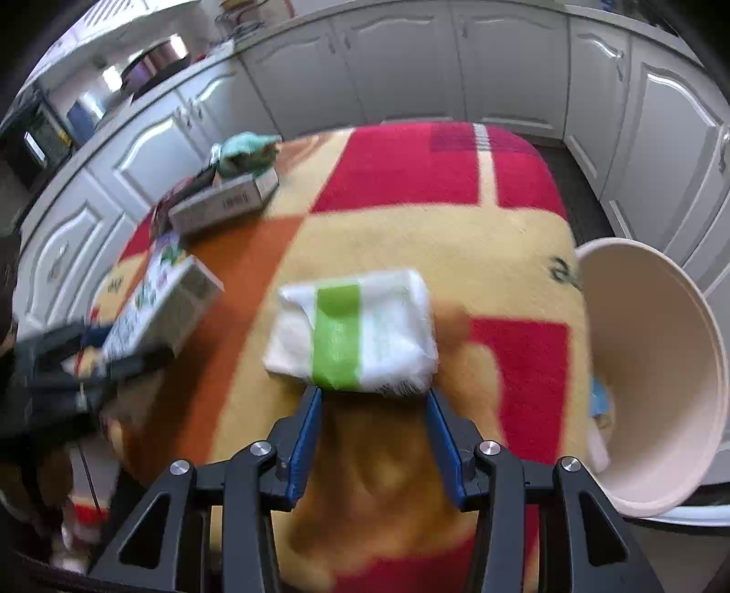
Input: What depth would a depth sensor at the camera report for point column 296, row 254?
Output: Roughly 18.3cm.
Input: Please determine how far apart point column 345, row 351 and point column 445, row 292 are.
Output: Roughly 6.1cm.
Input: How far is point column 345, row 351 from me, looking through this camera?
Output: Roughly 11.6cm.
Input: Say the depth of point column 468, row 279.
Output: Roughly 14.1cm.
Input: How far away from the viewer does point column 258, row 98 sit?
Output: Roughly 94.0cm.
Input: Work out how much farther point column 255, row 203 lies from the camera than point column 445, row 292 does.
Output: Roughly 6.4cm.
